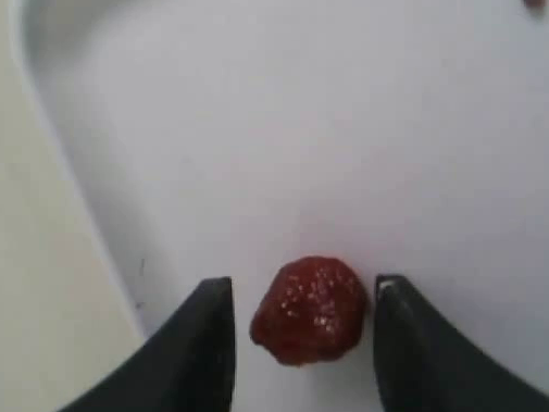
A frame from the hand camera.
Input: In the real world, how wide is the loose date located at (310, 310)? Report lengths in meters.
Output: 0.025 meters
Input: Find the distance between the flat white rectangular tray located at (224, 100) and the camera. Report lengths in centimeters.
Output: 13.0 centimeters
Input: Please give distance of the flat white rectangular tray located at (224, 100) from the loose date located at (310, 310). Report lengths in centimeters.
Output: 5.4 centimeters
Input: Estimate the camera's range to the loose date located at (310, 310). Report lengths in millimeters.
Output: 122 millimeters
